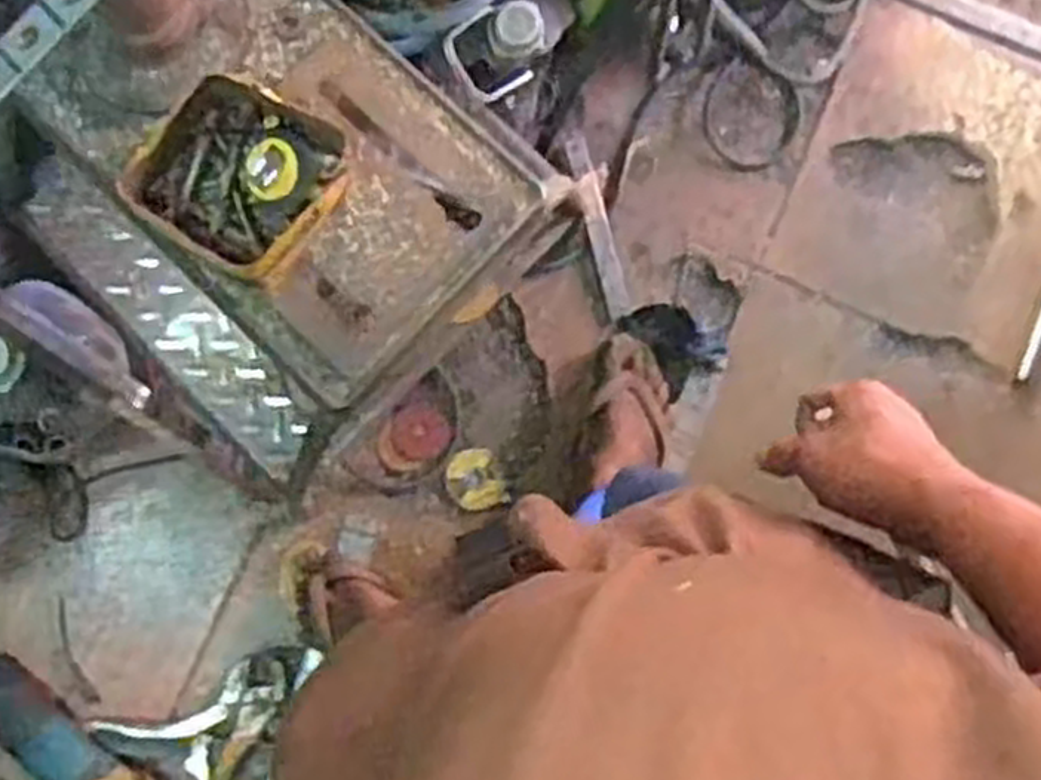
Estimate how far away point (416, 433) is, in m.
1.32
